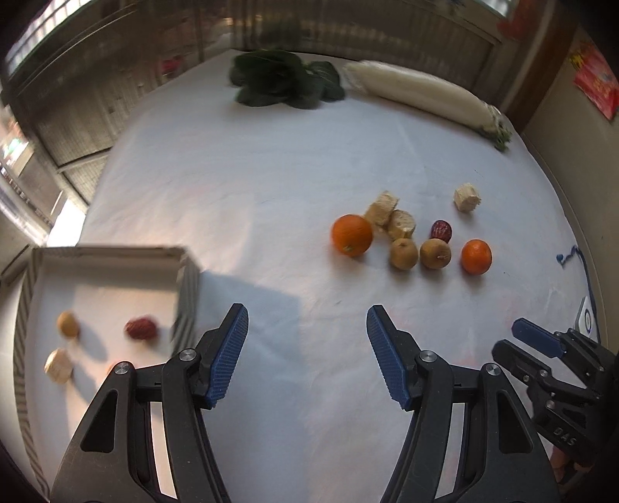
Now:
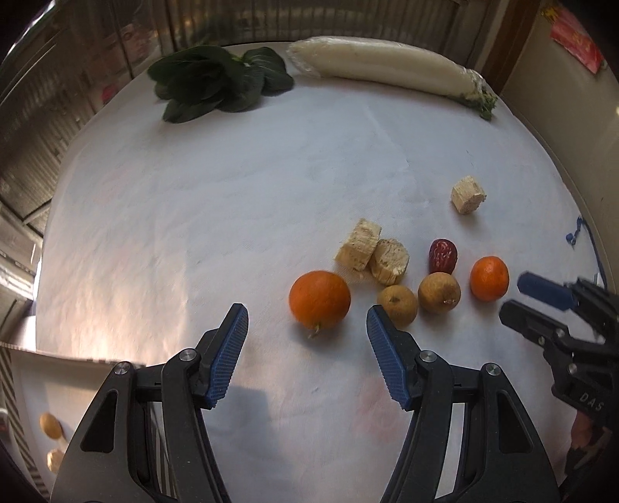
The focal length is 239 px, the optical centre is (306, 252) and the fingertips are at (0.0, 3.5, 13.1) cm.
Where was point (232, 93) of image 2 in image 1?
[296, 93]
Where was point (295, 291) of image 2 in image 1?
[338, 222]
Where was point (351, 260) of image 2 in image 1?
[375, 216]
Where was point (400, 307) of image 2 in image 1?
[406, 251]
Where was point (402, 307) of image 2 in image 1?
[407, 250]
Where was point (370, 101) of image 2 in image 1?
[403, 120]
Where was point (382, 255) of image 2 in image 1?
[397, 218]
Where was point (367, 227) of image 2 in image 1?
[389, 195]
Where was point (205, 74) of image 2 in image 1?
[278, 73]
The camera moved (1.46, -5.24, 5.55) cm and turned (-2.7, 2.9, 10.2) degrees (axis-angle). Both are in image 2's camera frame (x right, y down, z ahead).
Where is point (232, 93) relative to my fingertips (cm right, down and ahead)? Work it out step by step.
In image 1: (296, 93)
Lens distortion: too large to triangulate
Estimated depth ≈ 21.4 cm
Right of the camera ≈ -8.2 cm
Down from the camera ≈ -17.7 cm
Offset = (right, down, depth) − fingertips = (-8.2, -17.7, 21.4) − (0.0, 3.5, 13.1) = (-8.2, -21.2, 8.3) cm
Between the fingers? no
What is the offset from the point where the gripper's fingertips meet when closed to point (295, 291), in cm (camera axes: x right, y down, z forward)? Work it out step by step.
In image 1: (338, 222)
Lens distortion: small
Corrected for the turn = (338, 222) rotated by (2.7, -2.9, -10.2) degrees = (319, 207)
Parallax in y = 207 − 291 = -84 px
Pixels from centre = 207 − 252 = -45 px
Depth = (focal length × move down − pixels from centre × move ahead) / parallax = (239 × (-5.24) − (-45) × 5.55) / (-84) = (-1252.36 − (-249.75)) / (-84) = -1002.61 / (-84) = 11.9 cm
Right of the camera = (x − centre x) × depth / focal length = (295 − 306) × 11.9 / 239 = -0.5 cm
Down from the camera = (y − centre y) × depth / focal length = (291 − 252) × 11.9 / 239 = 1.9 cm
Offset = (right, down, depth) − fingertips = (-0.5, 1.9, 11.9) − (0.0, 3.5, 13.1) = (-0.5, -1.6, -1.2) cm
Between the fingers? maybe
